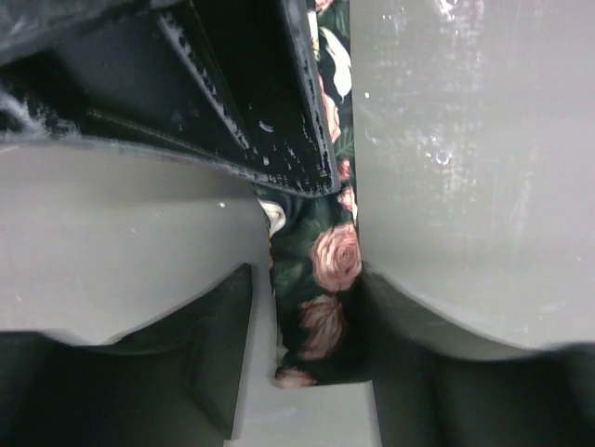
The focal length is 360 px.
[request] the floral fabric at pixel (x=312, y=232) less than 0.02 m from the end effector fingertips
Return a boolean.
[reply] false
